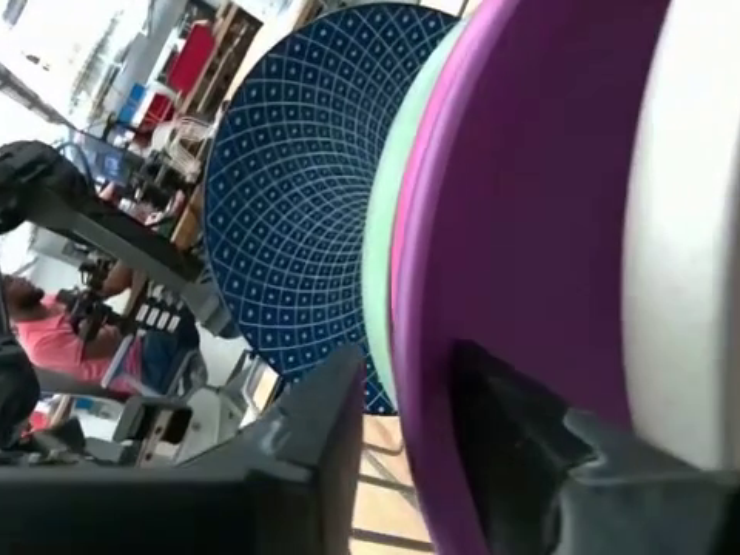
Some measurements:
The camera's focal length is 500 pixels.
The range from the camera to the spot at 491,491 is 84 millimetres.
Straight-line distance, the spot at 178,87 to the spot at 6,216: 3667 millimetres.
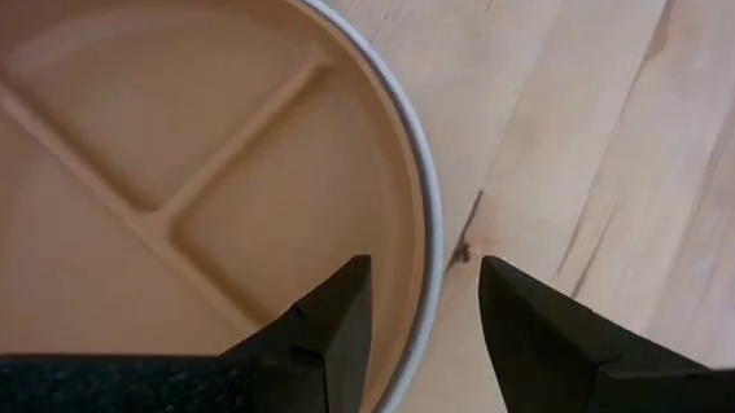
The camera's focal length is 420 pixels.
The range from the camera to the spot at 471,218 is 173 millimetres.
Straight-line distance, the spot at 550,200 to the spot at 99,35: 187 millimetres.
